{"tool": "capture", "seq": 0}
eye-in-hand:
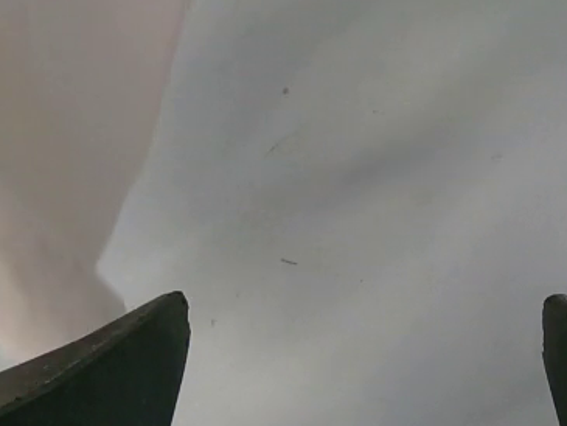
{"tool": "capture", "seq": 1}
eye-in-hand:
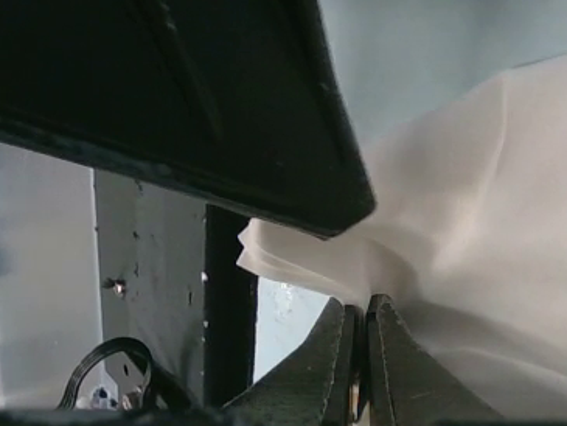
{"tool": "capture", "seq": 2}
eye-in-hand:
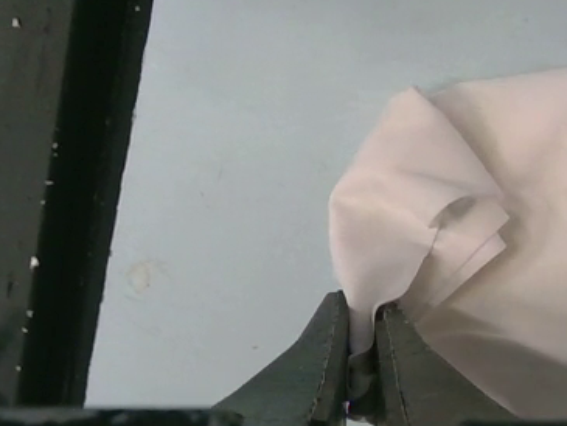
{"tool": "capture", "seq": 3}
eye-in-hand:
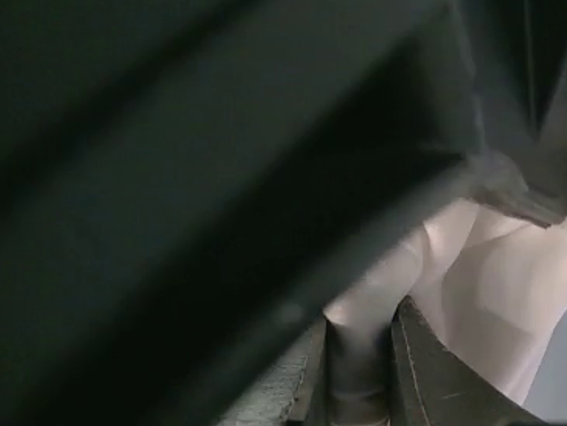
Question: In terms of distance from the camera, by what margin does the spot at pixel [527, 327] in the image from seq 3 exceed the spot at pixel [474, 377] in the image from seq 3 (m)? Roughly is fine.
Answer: 0.04 m

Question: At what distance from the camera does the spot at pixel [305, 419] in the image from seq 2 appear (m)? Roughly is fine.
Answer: 0.08 m

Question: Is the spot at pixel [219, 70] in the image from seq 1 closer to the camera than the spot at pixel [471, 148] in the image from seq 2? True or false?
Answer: true

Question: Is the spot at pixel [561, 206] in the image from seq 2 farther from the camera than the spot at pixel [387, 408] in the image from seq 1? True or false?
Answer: true

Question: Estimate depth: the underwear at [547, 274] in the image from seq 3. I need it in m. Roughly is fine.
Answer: 0.12 m

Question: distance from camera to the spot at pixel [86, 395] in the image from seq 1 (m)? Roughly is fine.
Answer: 0.40 m

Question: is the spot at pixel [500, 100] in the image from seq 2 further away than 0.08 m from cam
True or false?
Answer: true

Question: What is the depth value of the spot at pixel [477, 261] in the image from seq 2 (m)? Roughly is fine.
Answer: 0.14 m

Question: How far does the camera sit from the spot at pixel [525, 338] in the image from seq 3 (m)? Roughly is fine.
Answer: 0.13 m

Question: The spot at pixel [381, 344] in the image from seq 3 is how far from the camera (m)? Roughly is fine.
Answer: 0.12 m

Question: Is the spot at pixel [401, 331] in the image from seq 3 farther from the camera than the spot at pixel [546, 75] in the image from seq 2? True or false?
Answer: false

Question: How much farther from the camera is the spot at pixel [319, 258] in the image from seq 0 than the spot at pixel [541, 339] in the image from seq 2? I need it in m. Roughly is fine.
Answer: 0.22 m

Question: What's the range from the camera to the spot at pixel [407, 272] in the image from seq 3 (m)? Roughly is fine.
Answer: 0.12 m

